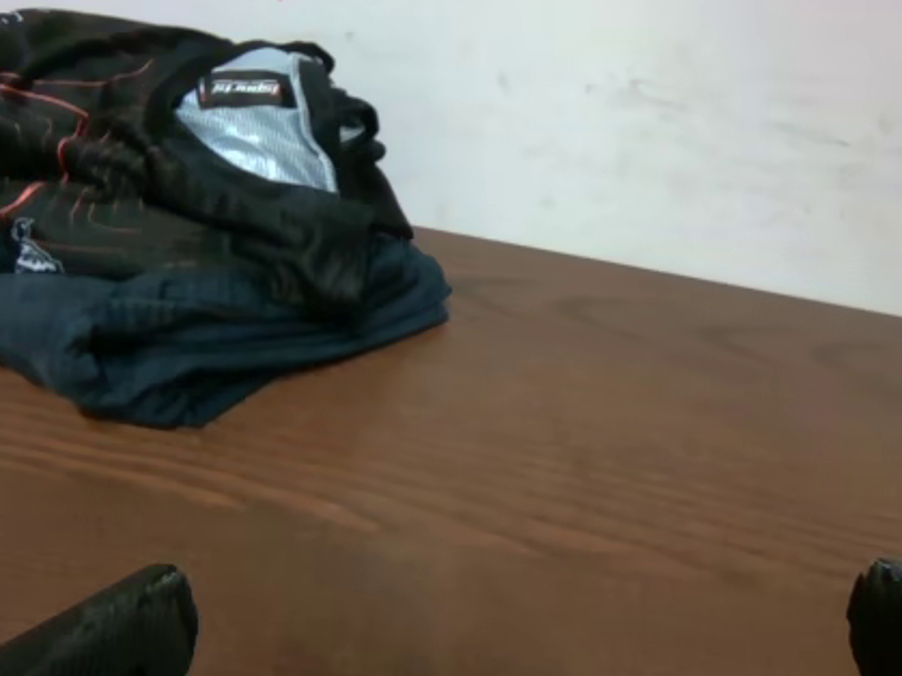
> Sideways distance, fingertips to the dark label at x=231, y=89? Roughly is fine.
17 cm left
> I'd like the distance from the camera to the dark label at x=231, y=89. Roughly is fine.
about 40 cm
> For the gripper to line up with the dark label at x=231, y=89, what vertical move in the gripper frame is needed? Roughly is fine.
3 cm up
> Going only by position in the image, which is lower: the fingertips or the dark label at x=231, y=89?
the fingertips
